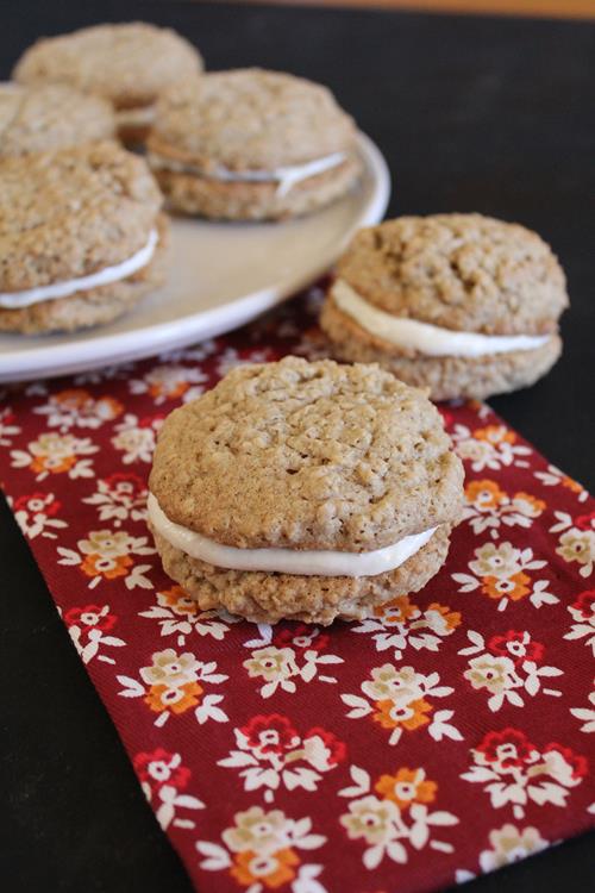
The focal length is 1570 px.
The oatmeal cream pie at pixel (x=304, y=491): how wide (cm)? 7.4 cm
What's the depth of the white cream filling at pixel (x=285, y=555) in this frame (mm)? 364 mm
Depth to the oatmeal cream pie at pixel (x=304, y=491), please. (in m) 0.364 m
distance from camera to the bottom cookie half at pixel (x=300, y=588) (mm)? 364 mm
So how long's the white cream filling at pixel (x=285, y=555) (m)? 0.062 m
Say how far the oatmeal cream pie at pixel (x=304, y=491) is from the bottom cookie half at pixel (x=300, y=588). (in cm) 2.3 cm
